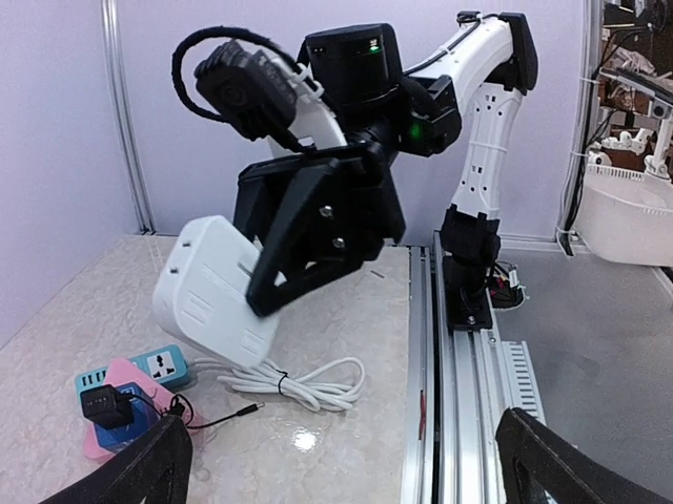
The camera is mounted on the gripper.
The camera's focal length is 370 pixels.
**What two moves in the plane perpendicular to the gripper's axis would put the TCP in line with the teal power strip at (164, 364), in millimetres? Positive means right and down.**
[-223, 232]

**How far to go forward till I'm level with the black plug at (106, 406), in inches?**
4.4

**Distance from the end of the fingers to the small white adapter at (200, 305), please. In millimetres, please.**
80

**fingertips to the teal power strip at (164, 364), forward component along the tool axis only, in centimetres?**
26.1

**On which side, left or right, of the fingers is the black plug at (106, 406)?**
left

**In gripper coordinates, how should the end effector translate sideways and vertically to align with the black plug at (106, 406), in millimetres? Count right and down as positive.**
[-201, 147]

